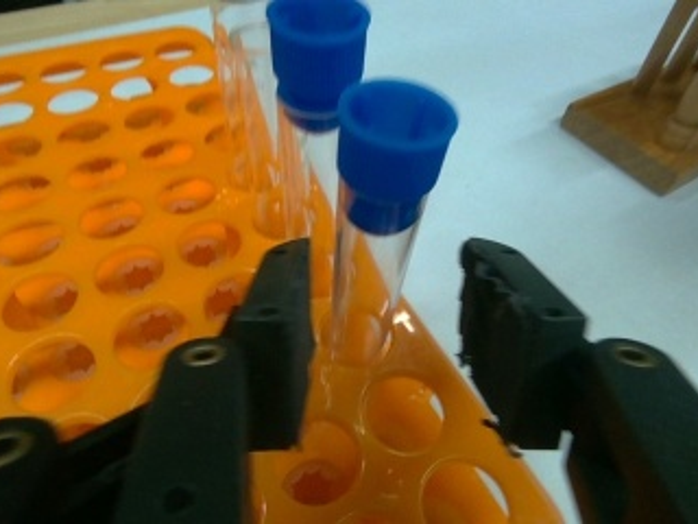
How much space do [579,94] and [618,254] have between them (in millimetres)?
130

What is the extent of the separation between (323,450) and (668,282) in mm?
172

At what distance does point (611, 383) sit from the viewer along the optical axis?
0.209 feet

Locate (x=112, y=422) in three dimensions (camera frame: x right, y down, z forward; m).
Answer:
(-0.033, 0.023, 0.065)

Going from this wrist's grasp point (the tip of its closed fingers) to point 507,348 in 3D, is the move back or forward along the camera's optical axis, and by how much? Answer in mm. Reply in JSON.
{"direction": "back", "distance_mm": 33}

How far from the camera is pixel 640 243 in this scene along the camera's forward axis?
0.697 ft

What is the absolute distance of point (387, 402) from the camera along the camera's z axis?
4.46 inches

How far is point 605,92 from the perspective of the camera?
26.3cm

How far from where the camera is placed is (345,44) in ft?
0.231

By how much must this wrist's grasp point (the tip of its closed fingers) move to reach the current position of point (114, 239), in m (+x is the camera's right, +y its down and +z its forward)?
(-0.076, -0.013, 0.020)

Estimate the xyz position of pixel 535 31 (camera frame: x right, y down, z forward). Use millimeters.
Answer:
(135, -166, 340)

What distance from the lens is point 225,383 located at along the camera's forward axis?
0.062 meters

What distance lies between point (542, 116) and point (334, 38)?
236 mm

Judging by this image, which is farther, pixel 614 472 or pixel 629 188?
pixel 629 188

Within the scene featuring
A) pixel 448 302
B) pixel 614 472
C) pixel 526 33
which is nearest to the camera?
pixel 614 472

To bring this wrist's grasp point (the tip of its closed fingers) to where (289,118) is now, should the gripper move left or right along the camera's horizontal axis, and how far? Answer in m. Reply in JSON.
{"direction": "left", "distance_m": 0.020}

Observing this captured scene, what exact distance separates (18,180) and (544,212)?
209 mm

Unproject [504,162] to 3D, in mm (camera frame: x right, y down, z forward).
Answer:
(80, -51, 242)

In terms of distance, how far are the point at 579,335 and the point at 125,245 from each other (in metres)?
0.115

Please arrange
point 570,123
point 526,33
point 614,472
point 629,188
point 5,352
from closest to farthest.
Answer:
point 614,472 → point 5,352 → point 629,188 → point 570,123 → point 526,33

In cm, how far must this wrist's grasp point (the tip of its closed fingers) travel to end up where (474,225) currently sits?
11.3

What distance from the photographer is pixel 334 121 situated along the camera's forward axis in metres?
0.082

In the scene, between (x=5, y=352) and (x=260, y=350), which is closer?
(x=260, y=350)

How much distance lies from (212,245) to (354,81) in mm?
80

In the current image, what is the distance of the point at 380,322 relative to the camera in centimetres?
8.9

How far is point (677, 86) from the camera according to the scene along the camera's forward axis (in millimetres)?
268

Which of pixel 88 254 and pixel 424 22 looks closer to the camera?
pixel 88 254
